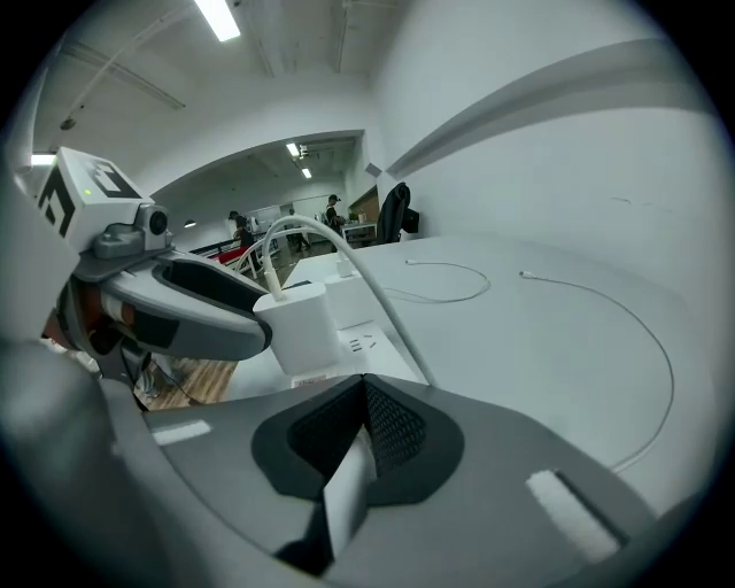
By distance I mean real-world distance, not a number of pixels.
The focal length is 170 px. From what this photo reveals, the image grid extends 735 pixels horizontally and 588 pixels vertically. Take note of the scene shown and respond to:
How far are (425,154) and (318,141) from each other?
10.289 feet

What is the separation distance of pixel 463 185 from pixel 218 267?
4.640 feet

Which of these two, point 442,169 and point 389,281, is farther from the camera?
point 442,169

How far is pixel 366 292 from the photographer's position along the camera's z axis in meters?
0.179

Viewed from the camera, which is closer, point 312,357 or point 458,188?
point 312,357

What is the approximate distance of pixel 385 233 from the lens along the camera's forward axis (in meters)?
1.612

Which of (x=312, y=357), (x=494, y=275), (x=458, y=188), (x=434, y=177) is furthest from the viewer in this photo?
(x=434, y=177)

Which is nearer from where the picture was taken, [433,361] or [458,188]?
[433,361]

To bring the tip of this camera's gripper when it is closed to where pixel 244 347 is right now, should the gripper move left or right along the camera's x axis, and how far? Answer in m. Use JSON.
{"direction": "left", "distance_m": 0.070}

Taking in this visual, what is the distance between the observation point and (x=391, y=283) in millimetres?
364

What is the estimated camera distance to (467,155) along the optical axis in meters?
0.885

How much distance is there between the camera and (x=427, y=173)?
4.601 feet

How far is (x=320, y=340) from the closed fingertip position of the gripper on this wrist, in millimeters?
36

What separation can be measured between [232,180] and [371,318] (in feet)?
20.665

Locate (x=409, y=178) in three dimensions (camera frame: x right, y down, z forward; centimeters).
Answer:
(48.5, -130.5, 177.0)

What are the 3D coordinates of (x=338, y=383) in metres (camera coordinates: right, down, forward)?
(-0.018, 0.056, 0.097)

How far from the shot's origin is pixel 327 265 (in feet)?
1.882

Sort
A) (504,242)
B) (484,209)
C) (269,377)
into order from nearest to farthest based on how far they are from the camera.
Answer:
(269,377), (504,242), (484,209)

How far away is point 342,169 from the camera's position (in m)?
4.432

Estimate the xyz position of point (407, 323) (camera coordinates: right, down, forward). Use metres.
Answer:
(0.054, 0.045, 0.229)

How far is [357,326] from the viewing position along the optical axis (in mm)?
180

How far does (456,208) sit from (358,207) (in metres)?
4.111

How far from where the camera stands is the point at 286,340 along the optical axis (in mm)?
116

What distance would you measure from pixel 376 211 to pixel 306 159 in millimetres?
2867

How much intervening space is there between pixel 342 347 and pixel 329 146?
493.5cm

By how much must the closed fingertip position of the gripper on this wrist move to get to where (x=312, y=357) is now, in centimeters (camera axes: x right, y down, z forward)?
(-3.6, 0.0, 2.0)

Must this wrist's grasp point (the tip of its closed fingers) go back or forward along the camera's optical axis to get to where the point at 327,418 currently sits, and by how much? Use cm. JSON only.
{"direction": "back", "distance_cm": 3.7}
